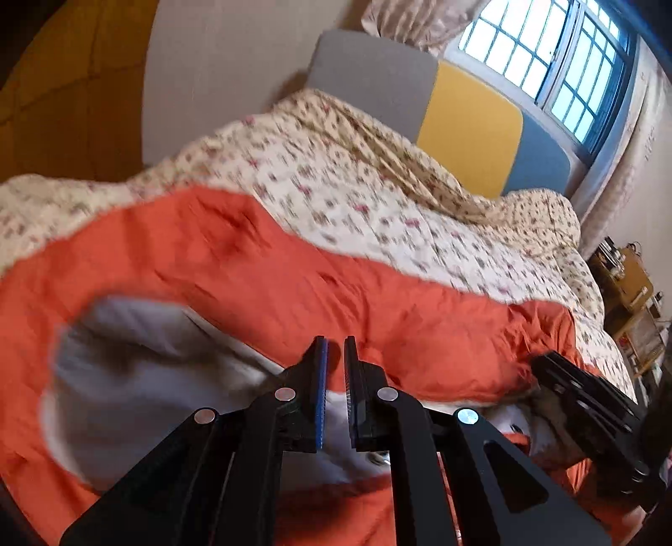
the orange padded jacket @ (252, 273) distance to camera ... 13.3 cm
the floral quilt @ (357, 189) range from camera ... 48.0 cm
